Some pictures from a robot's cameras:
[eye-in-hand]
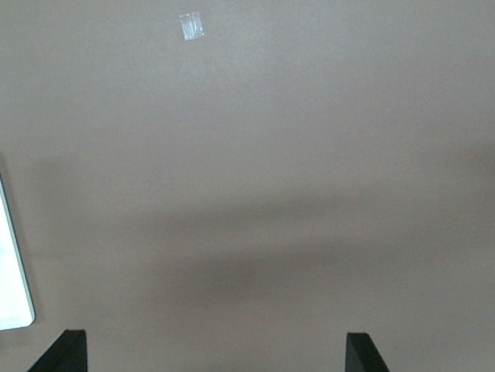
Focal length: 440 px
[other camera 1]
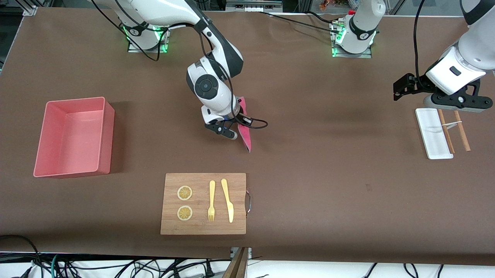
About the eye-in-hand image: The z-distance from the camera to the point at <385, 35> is 534 mm.
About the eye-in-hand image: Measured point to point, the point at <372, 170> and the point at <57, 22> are 435 mm apart.
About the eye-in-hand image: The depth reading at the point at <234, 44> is 536 mm.
